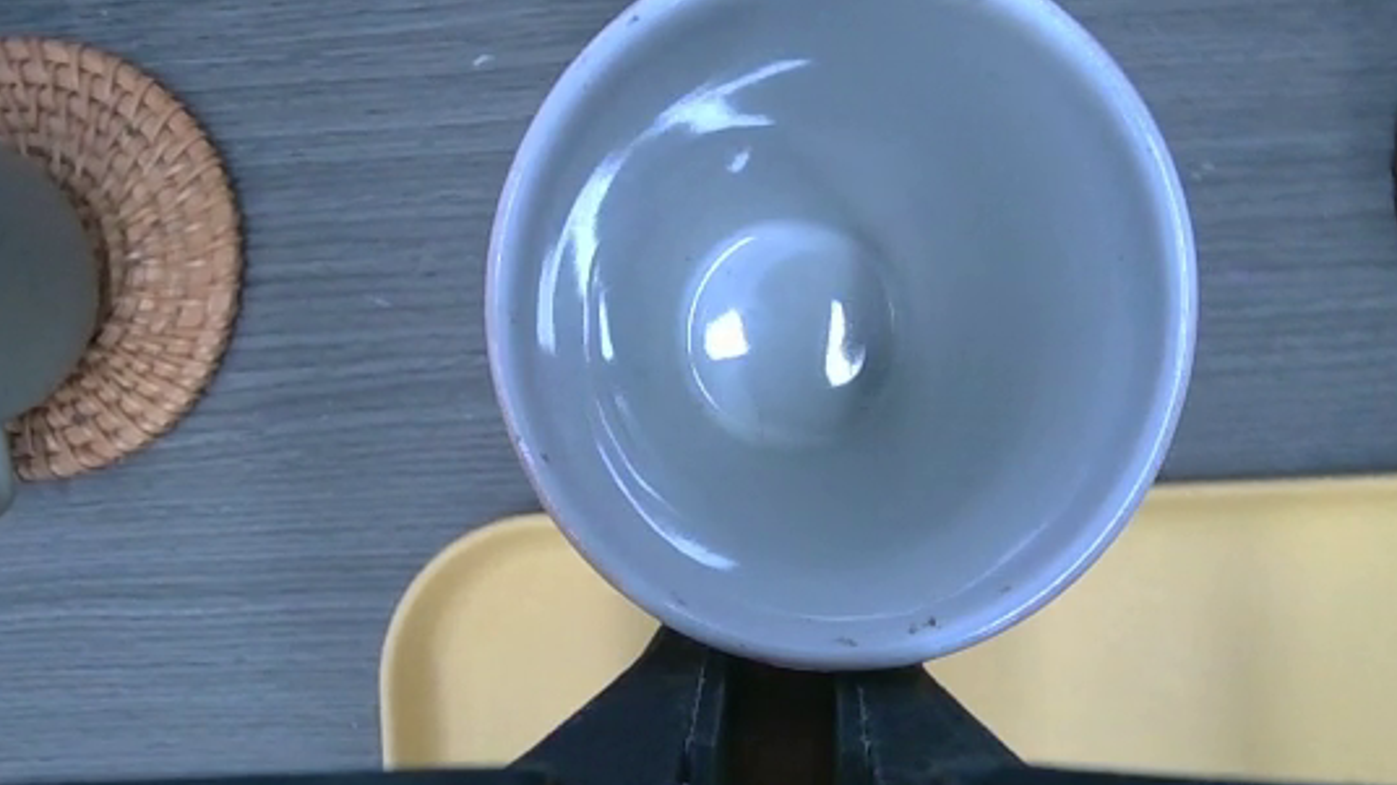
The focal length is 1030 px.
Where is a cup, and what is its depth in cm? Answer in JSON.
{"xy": [845, 249], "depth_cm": 11.9}
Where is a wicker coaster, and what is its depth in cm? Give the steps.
Position in the image: (139, 165)
Edge pixels: (76, 46), (144, 444)
Size in the image = √((144 - 76)² + (444 - 46)²) = 404 px
Physical size ≈ 8.8 cm
Distance from the camera = focal length · physical size / size in the image = 1030 · 8.8 / 404 = 22.4 cm
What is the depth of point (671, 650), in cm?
11.2
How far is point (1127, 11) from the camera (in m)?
0.213
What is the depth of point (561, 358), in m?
0.102
